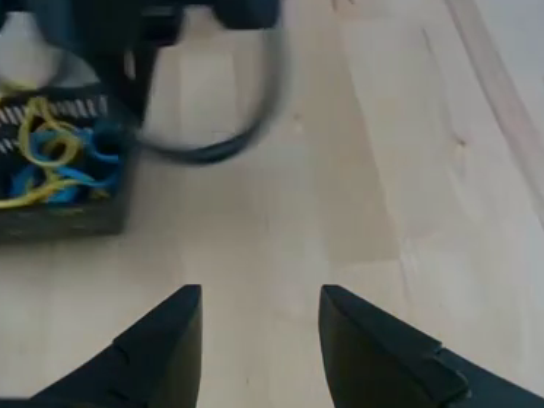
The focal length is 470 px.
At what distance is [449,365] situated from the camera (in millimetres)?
71

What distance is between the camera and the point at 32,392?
273mm

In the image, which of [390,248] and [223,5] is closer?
[223,5]

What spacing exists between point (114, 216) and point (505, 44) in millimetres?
343

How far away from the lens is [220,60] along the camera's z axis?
41.5 centimetres

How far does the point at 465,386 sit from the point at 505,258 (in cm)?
28.1

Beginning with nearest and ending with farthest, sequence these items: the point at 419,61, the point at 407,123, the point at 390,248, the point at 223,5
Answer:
1. the point at 223,5
2. the point at 390,248
3. the point at 407,123
4. the point at 419,61

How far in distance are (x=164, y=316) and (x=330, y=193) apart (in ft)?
0.883

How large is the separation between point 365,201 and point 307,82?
0.396 ft

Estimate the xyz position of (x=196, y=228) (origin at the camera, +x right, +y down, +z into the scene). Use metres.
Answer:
(-0.054, 0.017, 0.330)

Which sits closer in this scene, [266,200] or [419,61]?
[266,200]

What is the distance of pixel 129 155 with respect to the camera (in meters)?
0.334

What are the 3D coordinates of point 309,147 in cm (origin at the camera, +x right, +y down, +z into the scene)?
(2.7, -4.2, 36.5)

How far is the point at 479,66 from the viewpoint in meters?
0.404

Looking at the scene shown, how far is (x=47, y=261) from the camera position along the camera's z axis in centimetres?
31.8

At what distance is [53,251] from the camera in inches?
12.69

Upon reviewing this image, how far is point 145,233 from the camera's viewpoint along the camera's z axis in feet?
1.079

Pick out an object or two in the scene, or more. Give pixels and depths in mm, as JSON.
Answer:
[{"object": "table", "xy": [445, 177], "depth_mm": 350}]
